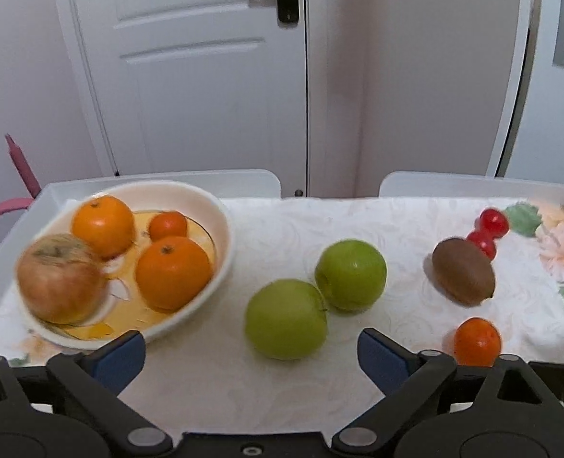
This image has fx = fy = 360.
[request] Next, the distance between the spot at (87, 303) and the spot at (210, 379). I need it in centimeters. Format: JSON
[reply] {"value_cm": 10.8}
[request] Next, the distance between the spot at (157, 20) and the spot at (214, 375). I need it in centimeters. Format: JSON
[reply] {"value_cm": 114.9}
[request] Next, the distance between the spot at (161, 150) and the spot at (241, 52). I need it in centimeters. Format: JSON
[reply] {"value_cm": 49.0}
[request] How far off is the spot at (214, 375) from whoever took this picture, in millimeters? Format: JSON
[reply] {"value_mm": 226}
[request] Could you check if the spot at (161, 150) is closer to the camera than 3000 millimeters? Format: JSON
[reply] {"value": true}
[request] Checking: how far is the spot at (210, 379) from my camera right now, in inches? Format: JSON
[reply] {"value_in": 8.8}
